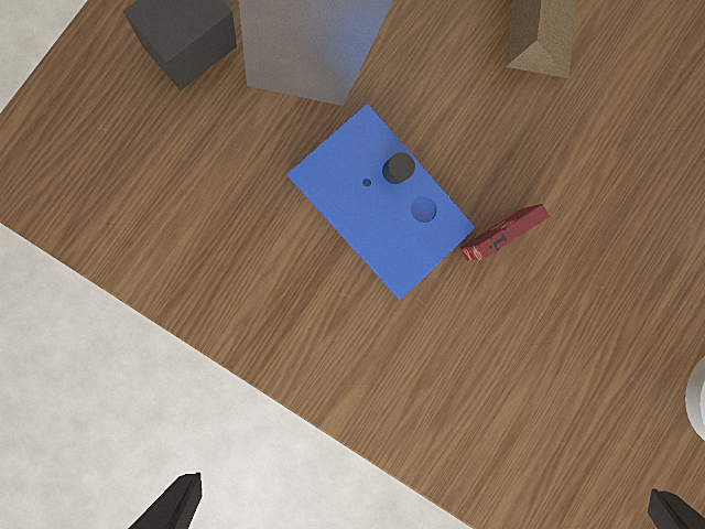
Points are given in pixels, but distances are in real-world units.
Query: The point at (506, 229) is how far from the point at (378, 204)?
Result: 9.8 cm.
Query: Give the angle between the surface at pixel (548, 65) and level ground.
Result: 90°.
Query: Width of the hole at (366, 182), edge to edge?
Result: 0.7 cm.
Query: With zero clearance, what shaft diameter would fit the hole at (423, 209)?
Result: 2.1 cm.
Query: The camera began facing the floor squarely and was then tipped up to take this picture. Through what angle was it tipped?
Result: 9°.
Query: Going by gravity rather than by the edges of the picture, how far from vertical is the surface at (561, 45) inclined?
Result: 45°.
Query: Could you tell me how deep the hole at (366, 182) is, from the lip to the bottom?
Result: 0.4 cm.
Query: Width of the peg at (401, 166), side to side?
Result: 2.0 cm.
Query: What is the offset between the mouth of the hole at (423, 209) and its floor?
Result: 0.4 cm.
